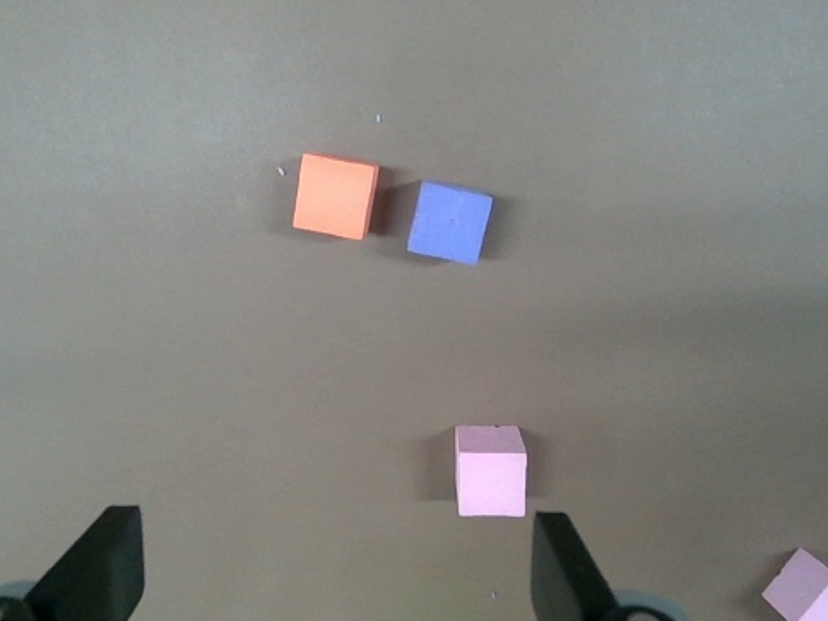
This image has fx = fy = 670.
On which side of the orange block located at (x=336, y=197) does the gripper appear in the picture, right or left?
Right.

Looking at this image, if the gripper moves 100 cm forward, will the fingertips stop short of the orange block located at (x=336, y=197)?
No.

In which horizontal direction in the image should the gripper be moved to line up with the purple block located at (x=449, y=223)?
Right.

